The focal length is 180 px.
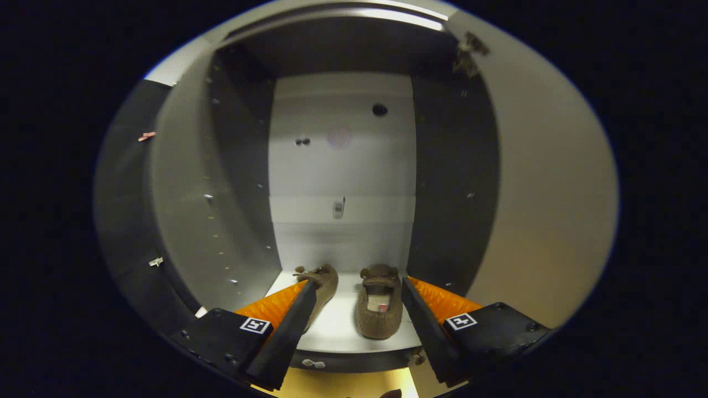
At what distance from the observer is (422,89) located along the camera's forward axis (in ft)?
0.898

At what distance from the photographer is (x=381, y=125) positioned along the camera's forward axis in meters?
0.358

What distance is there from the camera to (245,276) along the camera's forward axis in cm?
26.5

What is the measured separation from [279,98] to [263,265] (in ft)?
1.460

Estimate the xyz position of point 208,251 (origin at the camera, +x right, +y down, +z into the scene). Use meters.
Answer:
(-0.204, 0.071, 0.176)

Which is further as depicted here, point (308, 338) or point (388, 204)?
point (388, 204)

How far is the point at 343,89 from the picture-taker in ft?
1.078

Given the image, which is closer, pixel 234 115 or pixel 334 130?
pixel 234 115

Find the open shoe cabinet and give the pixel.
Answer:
(243, 183)

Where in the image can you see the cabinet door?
[547, 210]

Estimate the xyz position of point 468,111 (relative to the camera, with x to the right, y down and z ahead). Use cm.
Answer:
(13.2, -13.1, 16.0)

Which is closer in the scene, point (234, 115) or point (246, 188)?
point (234, 115)

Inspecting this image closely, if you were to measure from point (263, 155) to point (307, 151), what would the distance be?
10.1 centimetres

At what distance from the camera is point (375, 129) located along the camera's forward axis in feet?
1.183

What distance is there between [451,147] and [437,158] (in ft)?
0.168

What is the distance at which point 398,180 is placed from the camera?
397mm

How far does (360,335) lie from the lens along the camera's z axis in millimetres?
245

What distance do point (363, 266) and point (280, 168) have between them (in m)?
0.353

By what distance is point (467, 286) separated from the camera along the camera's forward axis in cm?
17.3
